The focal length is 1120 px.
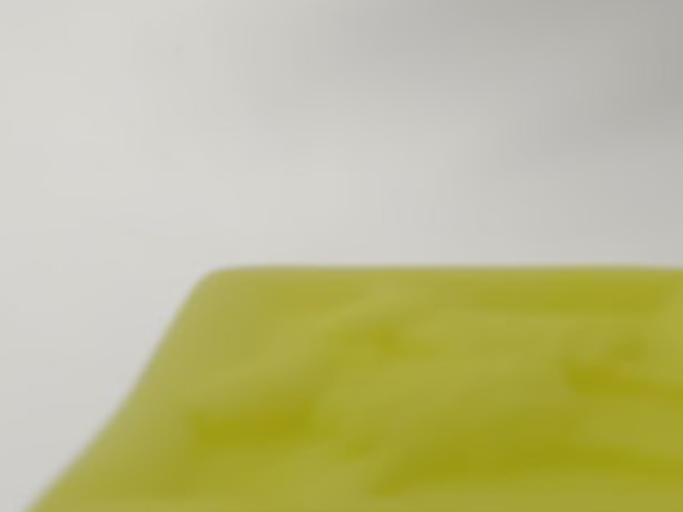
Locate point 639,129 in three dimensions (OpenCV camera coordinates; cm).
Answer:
(9.1, -3.9, 33.6)

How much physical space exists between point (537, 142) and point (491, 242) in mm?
35

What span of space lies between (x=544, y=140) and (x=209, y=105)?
103 mm

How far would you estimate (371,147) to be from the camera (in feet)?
1.14

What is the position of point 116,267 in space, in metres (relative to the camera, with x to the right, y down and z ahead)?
(-0.071, 0.004, 0.368)

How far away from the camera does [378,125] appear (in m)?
0.34

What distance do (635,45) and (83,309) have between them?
0.19m

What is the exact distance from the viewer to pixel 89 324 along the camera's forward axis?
1.231ft

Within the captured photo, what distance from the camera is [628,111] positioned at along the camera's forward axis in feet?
1.10

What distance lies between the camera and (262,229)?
1.178 feet

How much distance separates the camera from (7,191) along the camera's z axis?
1.199ft

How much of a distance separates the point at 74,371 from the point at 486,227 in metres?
0.14

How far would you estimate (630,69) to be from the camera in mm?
331

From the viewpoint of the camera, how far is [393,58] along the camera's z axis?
33.9 cm

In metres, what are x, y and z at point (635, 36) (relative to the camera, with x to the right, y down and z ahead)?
(0.087, -0.066, 0.328)

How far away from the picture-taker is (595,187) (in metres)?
0.34
